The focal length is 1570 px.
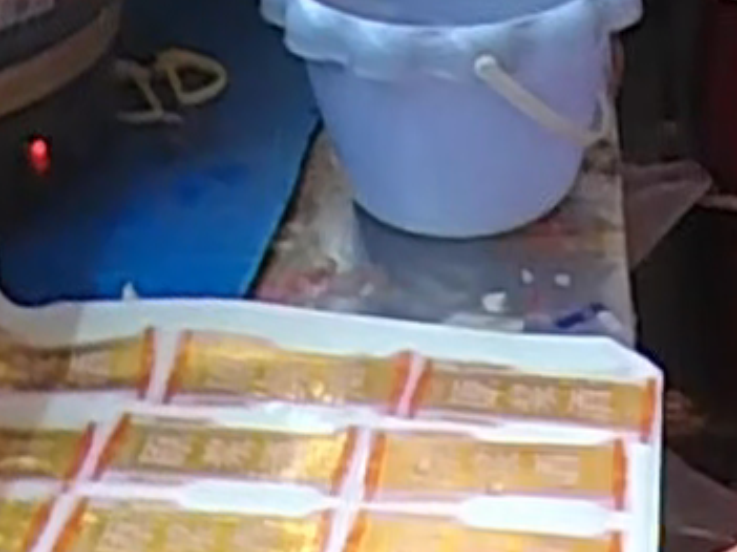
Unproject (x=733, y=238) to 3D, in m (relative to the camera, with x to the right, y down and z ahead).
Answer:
(0.323, -0.034, 1.370)

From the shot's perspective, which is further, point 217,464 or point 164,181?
point 164,181

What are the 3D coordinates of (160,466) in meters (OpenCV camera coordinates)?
(-0.074, 0.069, 0.571)

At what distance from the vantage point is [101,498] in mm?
556

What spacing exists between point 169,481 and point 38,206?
16.5 cm

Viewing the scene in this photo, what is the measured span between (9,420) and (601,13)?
0.280 m

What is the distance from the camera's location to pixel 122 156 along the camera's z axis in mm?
736

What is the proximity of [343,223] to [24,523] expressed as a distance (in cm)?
21.5

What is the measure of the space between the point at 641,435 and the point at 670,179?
480 mm

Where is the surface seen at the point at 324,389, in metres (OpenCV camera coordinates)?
(-0.017, 0.044, 0.608)

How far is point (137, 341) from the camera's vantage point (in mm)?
627

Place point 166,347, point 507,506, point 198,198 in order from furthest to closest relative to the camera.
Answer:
point 198,198, point 166,347, point 507,506

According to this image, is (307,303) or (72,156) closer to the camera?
(307,303)

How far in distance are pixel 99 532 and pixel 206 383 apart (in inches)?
3.47

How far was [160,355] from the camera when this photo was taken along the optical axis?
61.9 centimetres

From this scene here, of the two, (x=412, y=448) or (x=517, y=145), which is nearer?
(x=412, y=448)

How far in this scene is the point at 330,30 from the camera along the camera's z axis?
0.611 m

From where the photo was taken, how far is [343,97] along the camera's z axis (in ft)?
2.125

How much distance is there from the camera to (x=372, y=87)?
0.625 m

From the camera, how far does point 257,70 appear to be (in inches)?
30.44

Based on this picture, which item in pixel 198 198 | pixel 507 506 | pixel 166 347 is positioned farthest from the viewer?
pixel 198 198

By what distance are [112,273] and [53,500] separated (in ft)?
0.423

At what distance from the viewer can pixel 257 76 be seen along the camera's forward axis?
30.32 inches
